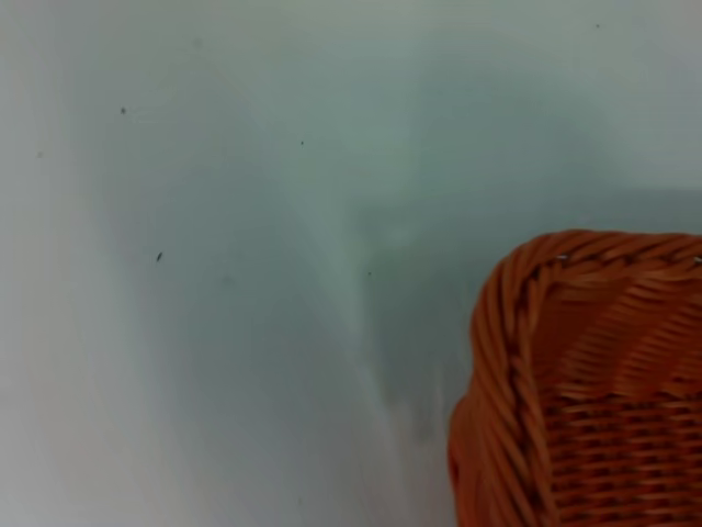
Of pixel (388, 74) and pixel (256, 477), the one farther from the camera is pixel (388, 74).
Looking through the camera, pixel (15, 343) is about 24.4 cm away.
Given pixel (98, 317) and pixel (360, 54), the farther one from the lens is pixel (360, 54).
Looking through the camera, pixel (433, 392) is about 26.6 cm away.
